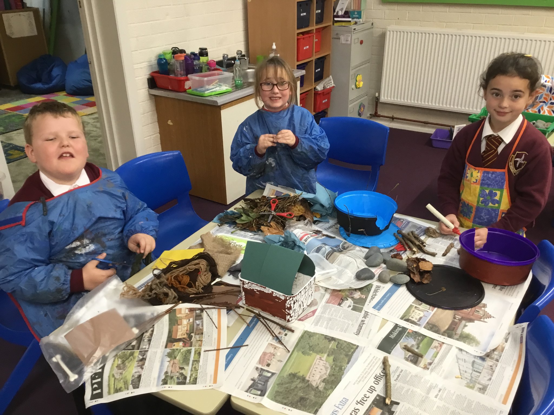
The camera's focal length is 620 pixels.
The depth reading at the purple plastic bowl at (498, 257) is 1.7 m.
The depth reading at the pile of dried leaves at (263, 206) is 1.9 m.
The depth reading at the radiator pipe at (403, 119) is 4.6 m.
